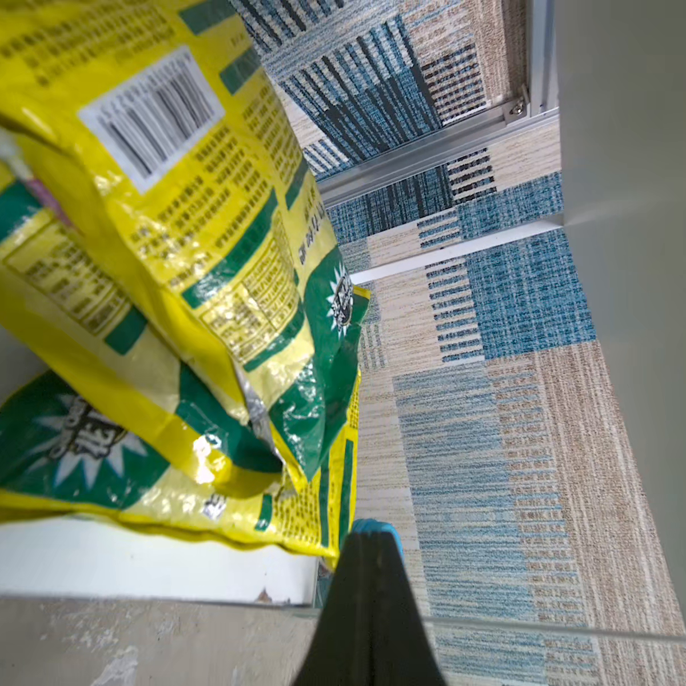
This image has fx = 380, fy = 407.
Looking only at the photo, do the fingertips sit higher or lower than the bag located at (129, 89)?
lower
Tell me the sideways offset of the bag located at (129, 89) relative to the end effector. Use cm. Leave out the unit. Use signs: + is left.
5.4
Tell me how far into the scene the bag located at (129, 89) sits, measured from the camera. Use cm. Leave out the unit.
8.6
